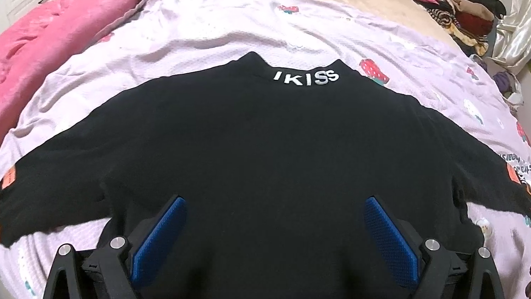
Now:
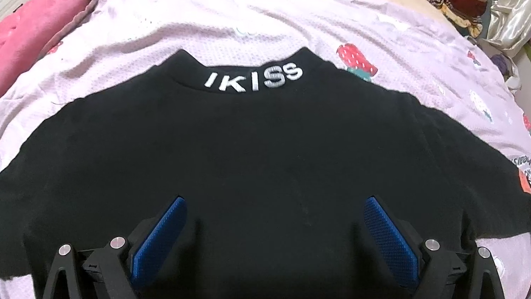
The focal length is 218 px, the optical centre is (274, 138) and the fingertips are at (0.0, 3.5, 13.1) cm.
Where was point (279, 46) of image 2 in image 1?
[319, 58]
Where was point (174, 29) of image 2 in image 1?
[241, 36]
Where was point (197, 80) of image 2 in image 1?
[268, 75]
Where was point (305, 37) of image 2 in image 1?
[337, 53]
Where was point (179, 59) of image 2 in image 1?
[251, 58]
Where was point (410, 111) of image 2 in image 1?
[412, 109]
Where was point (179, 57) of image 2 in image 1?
[251, 56]
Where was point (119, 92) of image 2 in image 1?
[202, 76]
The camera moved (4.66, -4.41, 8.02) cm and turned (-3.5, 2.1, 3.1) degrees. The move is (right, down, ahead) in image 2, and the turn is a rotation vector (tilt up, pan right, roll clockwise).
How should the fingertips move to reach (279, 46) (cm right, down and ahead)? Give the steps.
In image 1: (319, 58)
Lens distortion: too large to triangulate
Estimated depth ≈ 24.0 cm
Right of the camera ≈ 0.7 cm
Down from the camera ≈ -10.8 cm
From the fingertips = (right, down, depth) - fingertips = (0.7, -10.8, 24.0) - (0.0, 3.5, 13.1) = (0.7, -14.3, 10.9) cm
Between the fingers? no
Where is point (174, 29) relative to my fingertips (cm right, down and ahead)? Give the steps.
In image 1: (241, 36)
Lens distortion: too large to triangulate
Estimated depth ≈ 22.0 cm
Right of the camera ≈ -12.0 cm
Down from the camera ≈ -13.1 cm
From the fingertips = (right, down, depth) - fingertips = (-12.0, -13.1, 22.0) - (0.0, 3.5, 13.1) = (-12.0, -16.6, 8.9) cm
Between the fingers? no
